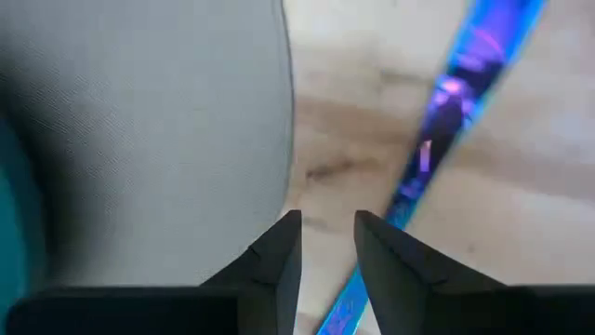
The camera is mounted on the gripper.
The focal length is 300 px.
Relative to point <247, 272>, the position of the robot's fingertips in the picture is higher.
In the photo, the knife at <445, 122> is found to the right of the gripper.
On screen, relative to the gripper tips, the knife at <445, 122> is higher.
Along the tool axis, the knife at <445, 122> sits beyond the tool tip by 0.8 in.
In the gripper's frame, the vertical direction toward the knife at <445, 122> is up.
